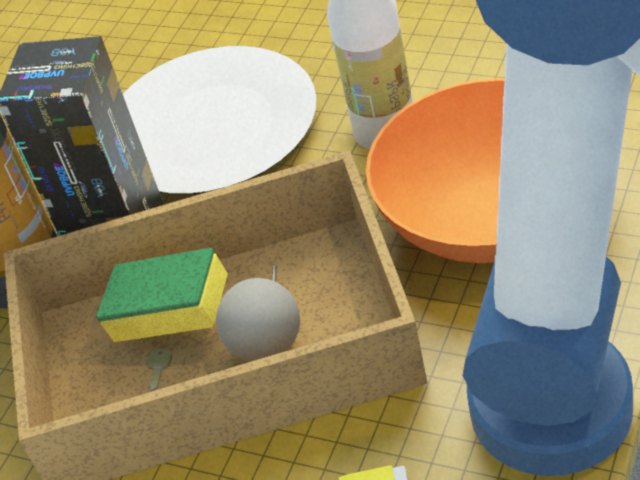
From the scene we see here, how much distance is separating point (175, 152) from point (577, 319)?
1.708ft

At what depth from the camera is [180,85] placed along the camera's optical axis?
1327 millimetres

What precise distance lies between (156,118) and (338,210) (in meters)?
0.253

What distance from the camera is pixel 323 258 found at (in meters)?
1.135

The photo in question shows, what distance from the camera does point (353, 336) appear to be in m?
0.975

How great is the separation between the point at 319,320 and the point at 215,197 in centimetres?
13.4

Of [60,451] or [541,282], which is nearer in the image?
[541,282]

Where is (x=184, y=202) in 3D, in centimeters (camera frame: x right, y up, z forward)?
(-11.3, 3.1, 110.8)

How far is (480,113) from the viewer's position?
3.858 feet

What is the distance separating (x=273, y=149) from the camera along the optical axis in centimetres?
122.9

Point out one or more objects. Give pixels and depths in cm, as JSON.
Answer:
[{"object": "box", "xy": [76, 133], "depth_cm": 106.4}, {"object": "ball", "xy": [257, 319], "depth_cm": 102.2}]

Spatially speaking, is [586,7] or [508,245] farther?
[508,245]

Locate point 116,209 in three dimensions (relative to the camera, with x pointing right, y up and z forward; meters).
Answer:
(-0.172, 0.026, 1.125)

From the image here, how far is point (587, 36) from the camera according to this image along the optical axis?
2.175 feet

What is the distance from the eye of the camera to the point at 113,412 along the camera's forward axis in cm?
96.7

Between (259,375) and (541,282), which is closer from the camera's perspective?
(541,282)

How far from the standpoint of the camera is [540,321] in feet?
2.828

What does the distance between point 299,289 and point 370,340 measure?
152 mm
